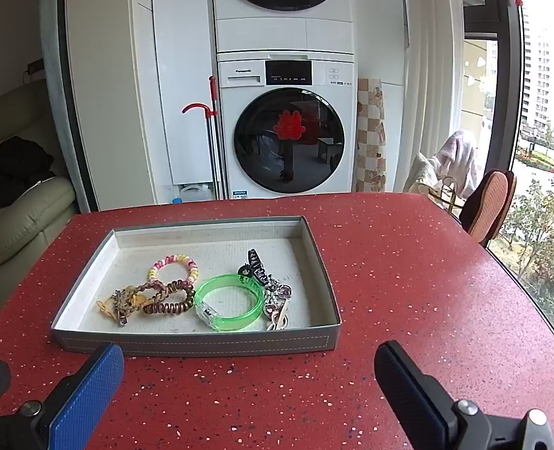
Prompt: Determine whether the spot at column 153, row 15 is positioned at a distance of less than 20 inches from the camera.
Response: no

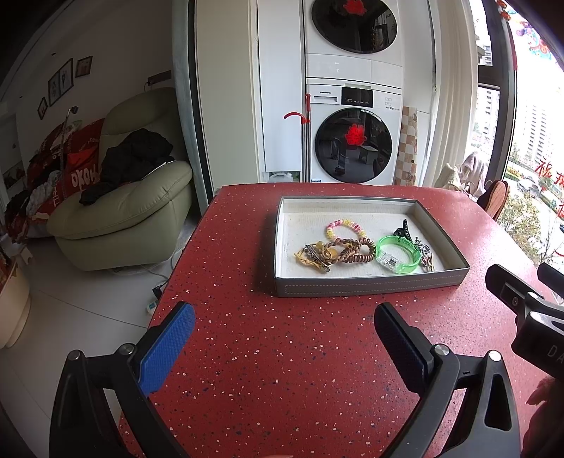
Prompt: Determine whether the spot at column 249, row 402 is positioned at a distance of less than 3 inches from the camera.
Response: no

